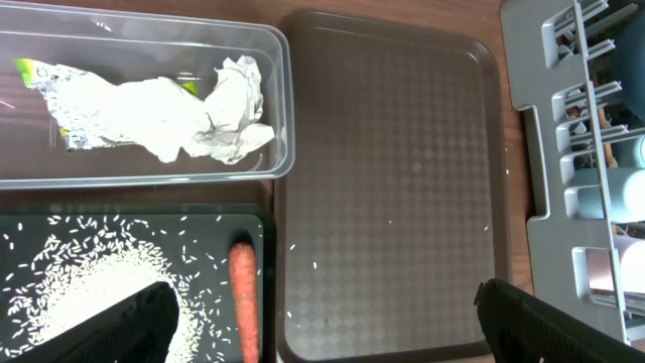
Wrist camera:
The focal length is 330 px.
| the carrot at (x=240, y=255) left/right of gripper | Left |
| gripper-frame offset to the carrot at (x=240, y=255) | Left: 8.2 cm, down: 13.4 cm, forward: 18.6 cm |
